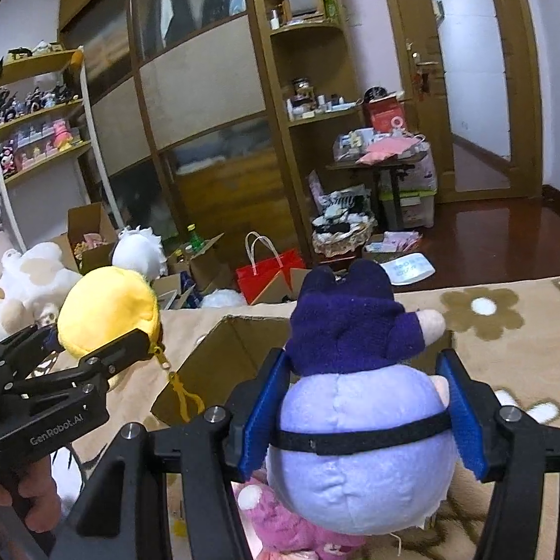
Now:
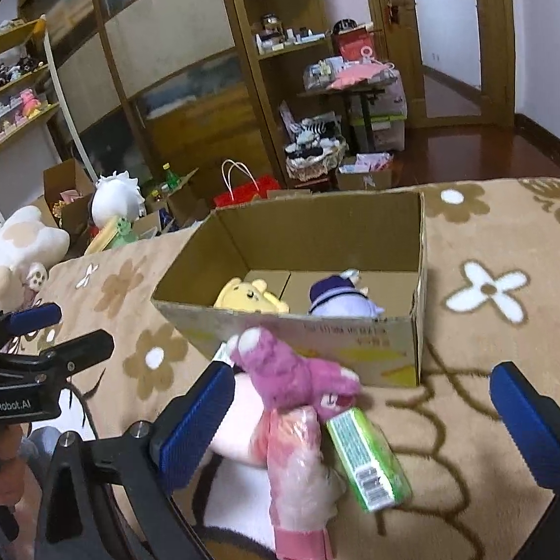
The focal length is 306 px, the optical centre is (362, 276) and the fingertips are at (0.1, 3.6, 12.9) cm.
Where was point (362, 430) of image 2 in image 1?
out of view
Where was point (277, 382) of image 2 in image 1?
[278, 536]
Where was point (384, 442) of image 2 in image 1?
out of view
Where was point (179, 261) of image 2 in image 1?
[188, 361]
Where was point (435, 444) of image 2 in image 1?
out of view
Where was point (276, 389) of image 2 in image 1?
[276, 541]
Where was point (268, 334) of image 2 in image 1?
[270, 496]
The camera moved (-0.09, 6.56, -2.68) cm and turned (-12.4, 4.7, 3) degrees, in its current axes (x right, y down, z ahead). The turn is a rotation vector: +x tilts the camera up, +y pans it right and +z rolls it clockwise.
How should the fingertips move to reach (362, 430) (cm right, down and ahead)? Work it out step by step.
Match in image 1: out of view, so can't triangulate
Depth: about 19.0 cm
Right of the camera: about 0.0 cm
Down from the camera: about 10.5 cm
Offset = (right, down, depth) - fingertips = (0.0, 10.5, 19.0) - (0.1, 3.6, 12.9) = (-0.1, 6.9, 6.1) cm
If I closed now, would that point be between the fingertips? no
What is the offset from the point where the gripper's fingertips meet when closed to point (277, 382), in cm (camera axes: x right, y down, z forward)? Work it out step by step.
Match in image 1: (278, 536)
Lens distortion: too large to triangulate
Depth: about 19.2 cm
Right of the camera: about -5.8 cm
Down from the camera: about 7.2 cm
Offset = (right, down, depth) - fingertips = (-5.8, 7.2, 19.2) - (0.1, 3.6, 12.9) = (-5.9, 3.6, 6.3) cm
If I closed now, would that point be between the fingertips? no
